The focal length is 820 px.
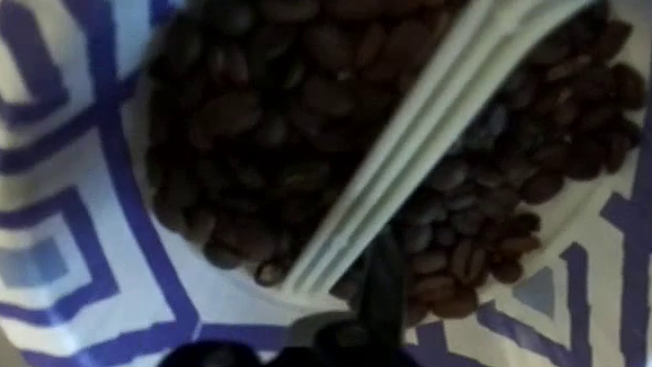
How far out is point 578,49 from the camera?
0.506 feet

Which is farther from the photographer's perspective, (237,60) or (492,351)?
(492,351)

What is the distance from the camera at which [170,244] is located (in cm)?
15.9

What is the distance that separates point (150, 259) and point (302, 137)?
36 millimetres

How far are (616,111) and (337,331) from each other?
0.259 feet

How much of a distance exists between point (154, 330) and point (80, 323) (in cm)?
1.5

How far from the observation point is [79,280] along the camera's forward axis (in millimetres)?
141

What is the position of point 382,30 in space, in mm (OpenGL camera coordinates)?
(10, 28, -149)

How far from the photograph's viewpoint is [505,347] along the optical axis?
7.25 inches

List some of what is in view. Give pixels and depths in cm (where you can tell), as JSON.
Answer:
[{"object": "spoon", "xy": [525, 1]}, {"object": "bowl", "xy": [63, 251], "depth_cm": 13.7}]

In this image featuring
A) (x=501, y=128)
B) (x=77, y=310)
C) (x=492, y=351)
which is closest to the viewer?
(x=77, y=310)

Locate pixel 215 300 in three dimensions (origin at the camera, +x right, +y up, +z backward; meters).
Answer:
(-0.021, -0.023, -0.163)

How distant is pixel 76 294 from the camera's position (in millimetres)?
140

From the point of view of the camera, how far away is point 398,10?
5.78 inches

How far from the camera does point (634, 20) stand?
0.15 m

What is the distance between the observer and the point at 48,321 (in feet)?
0.45
